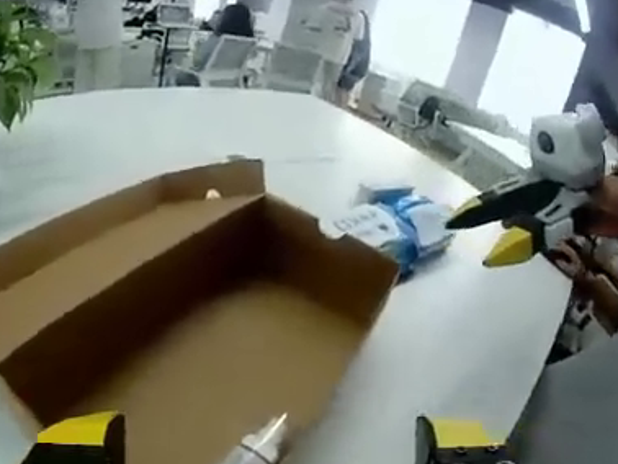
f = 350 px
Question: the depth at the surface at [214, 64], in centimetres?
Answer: I'd say 230.9 cm.

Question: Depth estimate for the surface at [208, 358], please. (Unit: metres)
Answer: Its depth is about 0.266 m.

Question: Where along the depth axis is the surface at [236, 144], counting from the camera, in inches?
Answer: Its depth is about 26.9 in.

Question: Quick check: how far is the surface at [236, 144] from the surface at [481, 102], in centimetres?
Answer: I get 508.8 cm.

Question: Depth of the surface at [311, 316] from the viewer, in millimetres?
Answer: Its depth is about 342 mm.

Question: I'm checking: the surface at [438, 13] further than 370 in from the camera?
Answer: No

